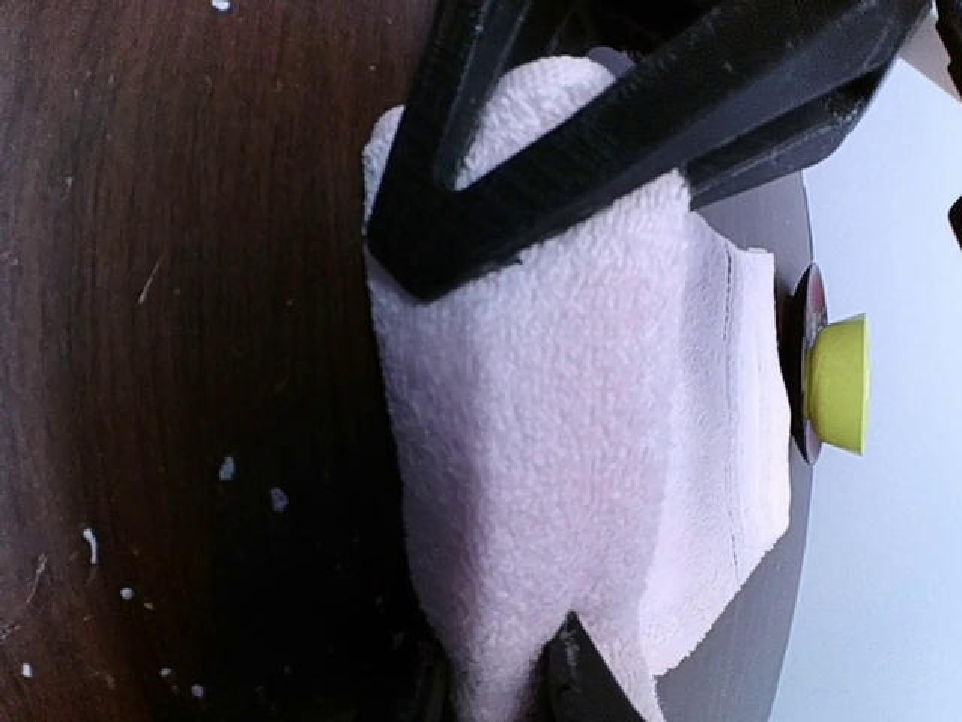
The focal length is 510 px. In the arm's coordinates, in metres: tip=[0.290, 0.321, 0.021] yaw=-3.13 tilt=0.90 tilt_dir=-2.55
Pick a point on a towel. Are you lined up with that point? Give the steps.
Towel: pixel (549, 414)
Where the gripper would land if it went straight down: (458, 614)
Gap right in the image ≈ -0.012 m, ignoring height (the point only appears right of the landing spot because of the viewpoint)
Gap up in the image ≈ 0.046 m
Image right, in the arm's axes = (cos(yaw), sin(yaw)) = (cos(-3.13), sin(-3.13)) = (-1.000, -0.012)
Image up, in the arm's axes = (-sin(yaw), cos(yaw)) = (0.012, -1.000)
Move = gap right × image right + gap up × image up = -0.012 × (-1.000, -0.012) + 0.046 × (0.012, -1.000) = (0.013, -0.046) m
Target = tip + move = (0.290, 0.321) + (0.013, -0.046) = (0.303, 0.275) m
Distance to move = √(0.013² + (-0.046)²) = 0.048 m
Lined up (within 0.02 m)? 0.048 ≥ 0.02, so no
